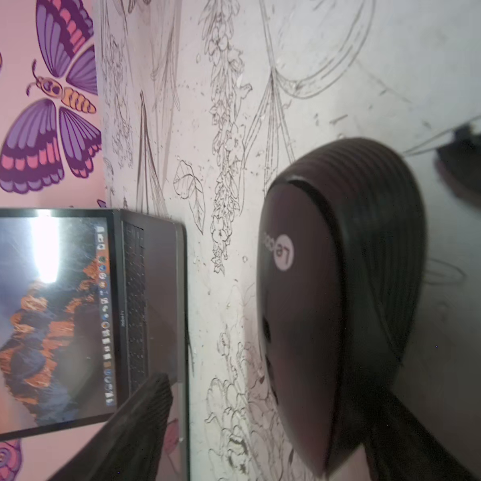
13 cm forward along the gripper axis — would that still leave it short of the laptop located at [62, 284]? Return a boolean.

True

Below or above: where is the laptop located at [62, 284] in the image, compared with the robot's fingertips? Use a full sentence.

The laptop located at [62, 284] appears above the robot's fingertips in the image.

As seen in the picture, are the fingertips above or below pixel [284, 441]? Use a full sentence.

In the picture, the fingertips are above pixel [284, 441].

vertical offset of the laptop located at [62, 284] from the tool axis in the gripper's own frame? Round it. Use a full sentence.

The up/down offset of the laptop located at [62, 284] from the tool axis, in the gripper's frame, is 13 cm down.

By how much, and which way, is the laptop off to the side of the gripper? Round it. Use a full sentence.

Compared with the fingertips, the laptop sits off to the side by 27 cm left.

